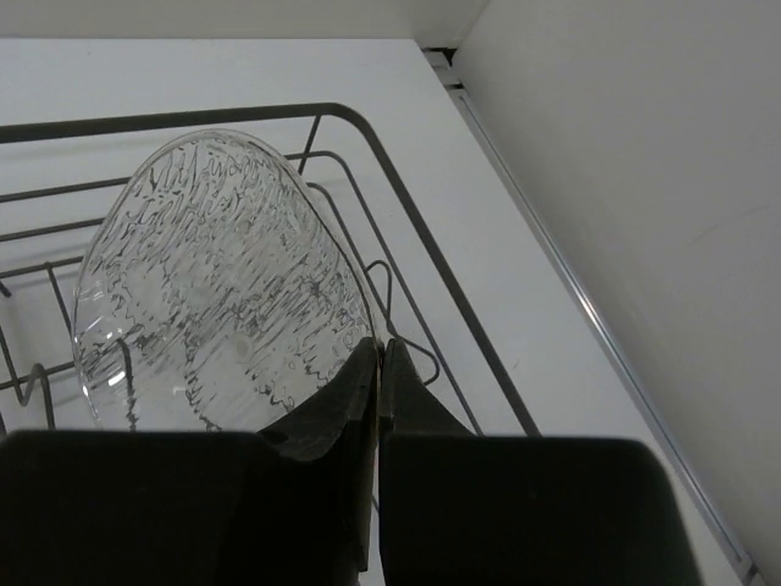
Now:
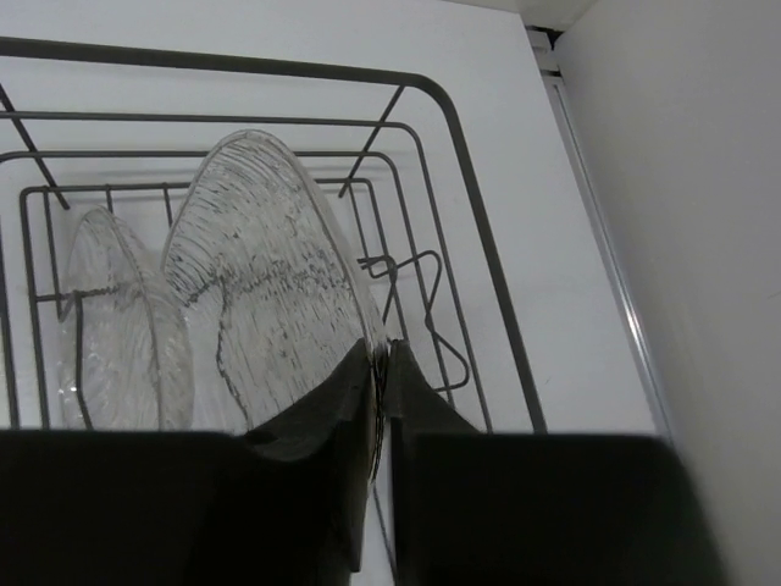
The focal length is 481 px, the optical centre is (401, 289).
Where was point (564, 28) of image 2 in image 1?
[457, 45]
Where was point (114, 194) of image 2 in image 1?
[56, 271]
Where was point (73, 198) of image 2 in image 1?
[14, 283]
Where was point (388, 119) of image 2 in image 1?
[312, 149]
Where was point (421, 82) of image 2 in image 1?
[335, 109]
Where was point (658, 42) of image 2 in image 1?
[540, 41]
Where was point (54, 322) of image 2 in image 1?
[14, 409]
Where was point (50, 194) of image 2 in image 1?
out of view
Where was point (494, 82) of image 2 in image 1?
[404, 101]
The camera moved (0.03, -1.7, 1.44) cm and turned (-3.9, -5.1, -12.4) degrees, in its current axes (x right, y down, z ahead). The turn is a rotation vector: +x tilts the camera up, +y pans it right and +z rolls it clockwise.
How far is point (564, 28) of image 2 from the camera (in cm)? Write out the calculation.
Same point in image 1: (457, 45)
Lens distortion: small
Corrected for the turn = (457, 45) rotated by (3.9, 5.1, 12.4) degrees = (562, 21)
Parallax in y = 21 - 28 = -7 px, too small to triangulate
Depth by eye ≈ 55.6 cm
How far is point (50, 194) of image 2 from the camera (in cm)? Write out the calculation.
Same point in image 1: out of view, so can't triangulate
Depth by eye ≈ 27.8 cm
